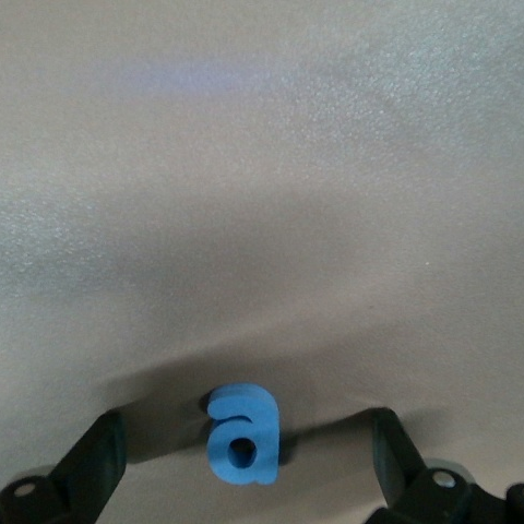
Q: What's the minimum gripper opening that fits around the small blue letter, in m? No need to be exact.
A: 0.02
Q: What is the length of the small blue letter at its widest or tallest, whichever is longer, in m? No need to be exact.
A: 0.03
